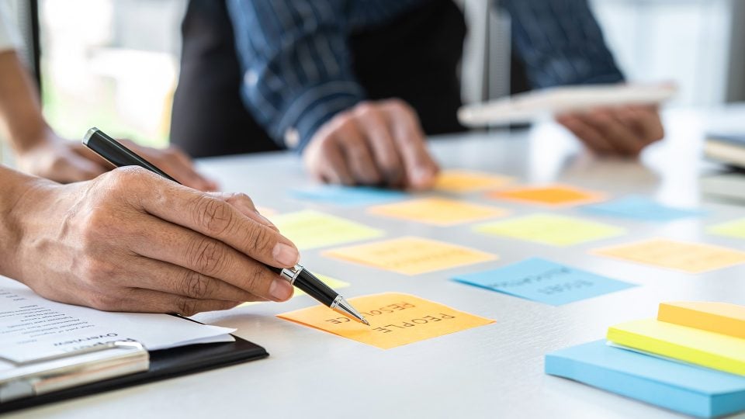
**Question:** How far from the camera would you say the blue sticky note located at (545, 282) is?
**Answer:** Approximately 72.1 cm.

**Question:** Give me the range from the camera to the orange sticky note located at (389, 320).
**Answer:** The camera is 64.5 cm from the orange sticky note located at (389, 320).

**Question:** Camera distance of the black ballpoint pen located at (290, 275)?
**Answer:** 62.9 cm.

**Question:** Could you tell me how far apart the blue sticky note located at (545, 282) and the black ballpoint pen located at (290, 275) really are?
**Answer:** Around 15.7 cm, point to point.

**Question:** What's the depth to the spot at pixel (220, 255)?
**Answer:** The depth is 61.5 cm.

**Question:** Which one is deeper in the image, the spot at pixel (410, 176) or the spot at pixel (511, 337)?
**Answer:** the spot at pixel (410, 176)

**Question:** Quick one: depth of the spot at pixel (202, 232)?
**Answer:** Around 61.0 cm.

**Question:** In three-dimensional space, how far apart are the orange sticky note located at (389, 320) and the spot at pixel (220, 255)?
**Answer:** The distance is about 8.7 cm.

